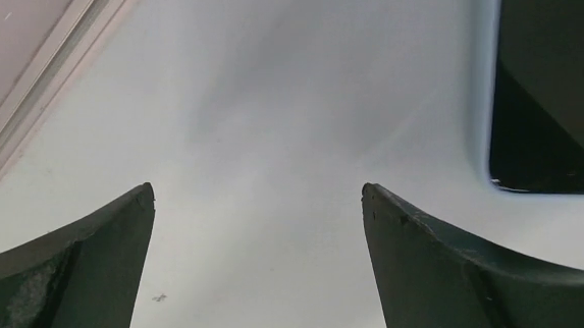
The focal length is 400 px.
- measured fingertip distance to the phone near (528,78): 0.103 m
